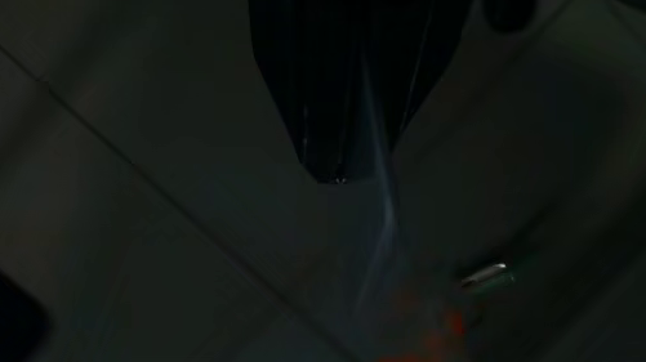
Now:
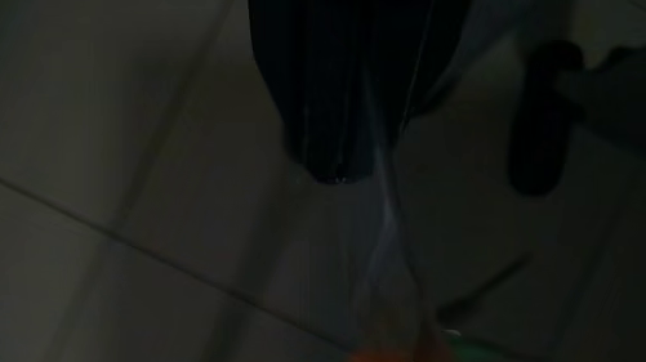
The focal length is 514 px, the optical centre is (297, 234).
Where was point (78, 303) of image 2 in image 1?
out of view
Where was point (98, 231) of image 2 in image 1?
out of view
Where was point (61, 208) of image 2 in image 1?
out of view
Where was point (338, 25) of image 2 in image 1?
on the gripper
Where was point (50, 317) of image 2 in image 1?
out of view
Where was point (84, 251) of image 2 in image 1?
out of view
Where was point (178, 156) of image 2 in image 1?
out of view
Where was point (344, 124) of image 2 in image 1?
on the gripper
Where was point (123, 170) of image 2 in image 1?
out of view
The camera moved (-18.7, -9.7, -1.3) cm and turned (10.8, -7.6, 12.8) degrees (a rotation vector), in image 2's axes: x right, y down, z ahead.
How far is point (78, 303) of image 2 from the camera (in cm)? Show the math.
Match in image 1: out of view, so can't triangulate
Depth by eye ≈ 71.5 cm
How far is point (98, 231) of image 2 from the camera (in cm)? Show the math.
Match in image 1: out of view, so can't triangulate
Depth by eye ≈ 71.0 cm
